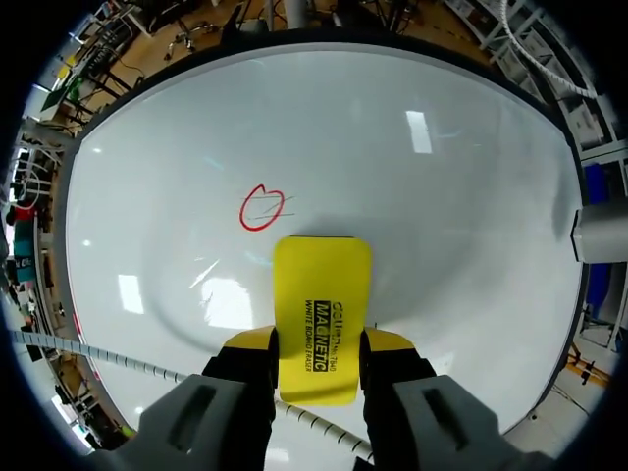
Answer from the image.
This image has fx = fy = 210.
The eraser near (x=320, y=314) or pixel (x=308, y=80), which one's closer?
the eraser near (x=320, y=314)

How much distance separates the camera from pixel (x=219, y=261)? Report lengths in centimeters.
12.9cm

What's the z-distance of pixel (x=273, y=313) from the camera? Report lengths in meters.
0.129m

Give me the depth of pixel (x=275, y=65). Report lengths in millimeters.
125mm

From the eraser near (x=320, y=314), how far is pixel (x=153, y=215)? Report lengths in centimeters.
15.2cm

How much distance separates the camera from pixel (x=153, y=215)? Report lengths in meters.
0.129m

